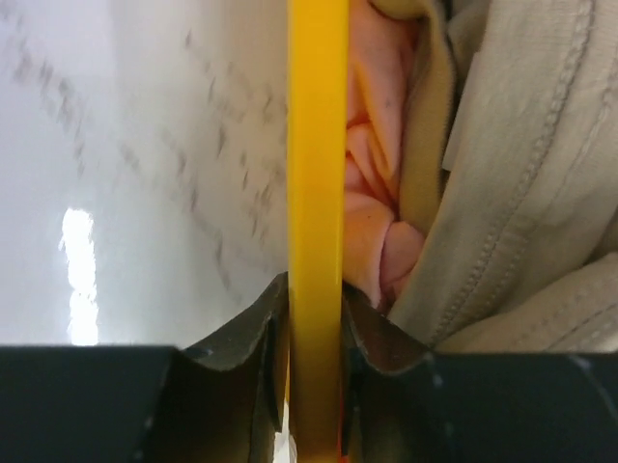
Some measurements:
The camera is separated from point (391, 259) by 14 centimeters.
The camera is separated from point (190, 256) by 14 centimeters.
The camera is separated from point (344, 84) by 10 centimeters.
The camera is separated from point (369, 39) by 13 centimeters.
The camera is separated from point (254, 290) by 15 centimeters.
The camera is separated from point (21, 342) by 13 centimeters.
